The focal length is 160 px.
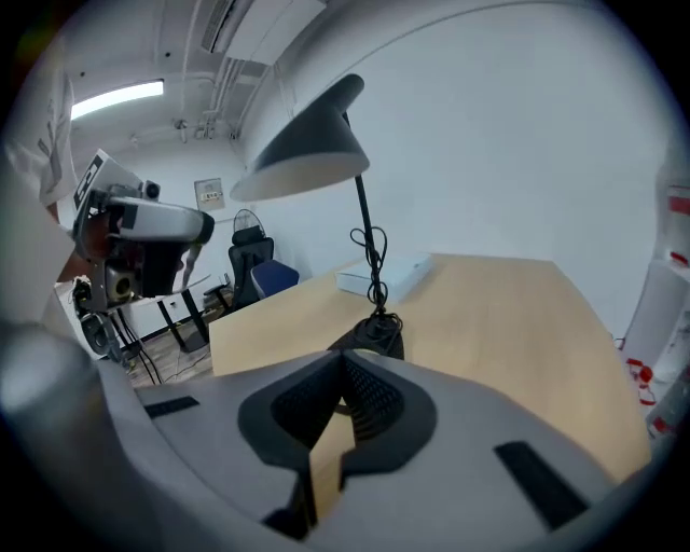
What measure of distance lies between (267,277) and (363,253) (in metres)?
0.714

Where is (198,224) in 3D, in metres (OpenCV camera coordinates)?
(-0.098, -0.032, 0.084)

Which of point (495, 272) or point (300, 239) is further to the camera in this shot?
point (300, 239)

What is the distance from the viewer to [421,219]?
2.767ft

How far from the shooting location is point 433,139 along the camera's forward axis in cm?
63.0

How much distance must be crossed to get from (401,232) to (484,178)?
1.753 ft

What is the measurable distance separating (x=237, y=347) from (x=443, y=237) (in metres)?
0.984

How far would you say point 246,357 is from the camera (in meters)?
0.307

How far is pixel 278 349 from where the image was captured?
325mm

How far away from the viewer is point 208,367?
1.388m

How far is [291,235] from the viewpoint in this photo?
75.82 inches

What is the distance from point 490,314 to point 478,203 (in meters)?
0.604

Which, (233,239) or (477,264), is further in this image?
(233,239)

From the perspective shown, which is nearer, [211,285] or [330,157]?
[330,157]

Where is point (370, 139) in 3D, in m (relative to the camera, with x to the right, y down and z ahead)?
(0.150, -0.842, 0.859)

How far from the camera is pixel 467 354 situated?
222 millimetres

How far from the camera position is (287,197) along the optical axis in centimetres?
172.6

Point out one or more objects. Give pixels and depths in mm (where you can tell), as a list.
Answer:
- cord [374,253]
- desk lamp [307,146]: 105 mm
